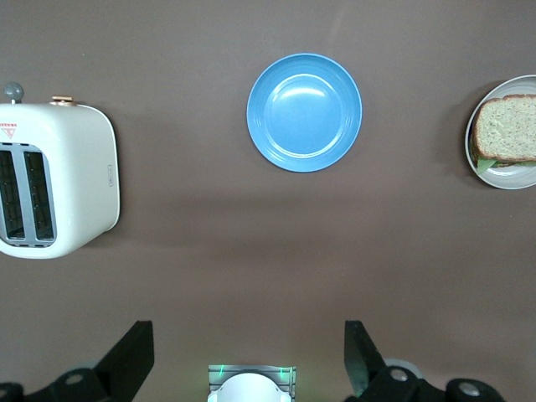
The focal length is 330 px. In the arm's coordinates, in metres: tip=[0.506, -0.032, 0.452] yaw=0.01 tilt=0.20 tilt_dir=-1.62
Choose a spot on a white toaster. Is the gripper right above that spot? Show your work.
White toaster: pixel (54, 180)
Going straight down, the gripper lands at: (267, 167)
Offset right in the image ≈ -0.292 m
Offset up in the image ≈ 0.019 m, after correcting for the viewing angle (in raw pixels, the point is below the landing spot)
Image right, in the arm's axes = (cos(yaw), sin(yaw)) = (cos(0.01), sin(0.01)) = (1.000, 0.010)
Image up, in the arm's axes = (-sin(yaw), cos(yaw)) = (-0.010, 1.000)
Move = offset right × image right + offset up × image up = -0.292 × (1.000, 0.010) + 0.019 × (-0.010, 1.000) = (-0.292, 0.016) m
New position = tip + move = (0.506, -0.032) + (-0.292, 0.016) = (0.214, -0.016) m
Distance to move = √((-0.292)² + 0.016²) = 0.292 m
Lined up (within 0.02 m)? 0.292 ≥ 0.02, so no
